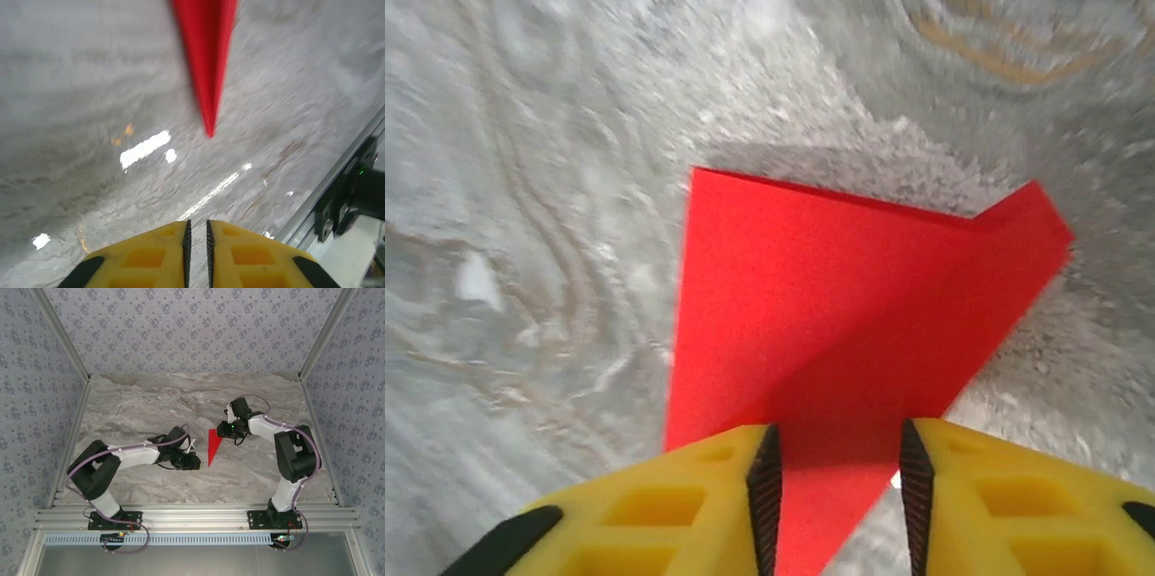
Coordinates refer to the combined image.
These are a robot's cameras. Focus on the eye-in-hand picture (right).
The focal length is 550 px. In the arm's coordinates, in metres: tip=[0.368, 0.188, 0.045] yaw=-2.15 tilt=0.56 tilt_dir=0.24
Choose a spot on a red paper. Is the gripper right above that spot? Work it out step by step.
Red paper: pixel (833, 310)
Spot straight below the gripper: (869, 419)
Offset right in the picture ≈ -0.008 m
Offset up in the picture ≈ 0.021 m
Picture right, in the arm's axes = (cos(yaw), sin(yaw)) = (cos(-2.15), sin(-2.15)) = (-0.547, -0.837)
Picture up, in the arm's axes = (-sin(yaw), cos(yaw)) = (0.837, -0.547)
Move = offset right × picture right + offset up × picture up = -0.008 × (-0.547, -0.837) + 0.021 × (0.837, -0.547) = (0.022, -0.005) m
New position = tip + move = (0.368, 0.188) + (0.022, -0.005) = (0.390, 0.183) m
Distance to move = √(0.022² + (-0.005)²) = 0.023 m
Lined up (within 0.02 m)? 0.023 ≥ 0.02, so no
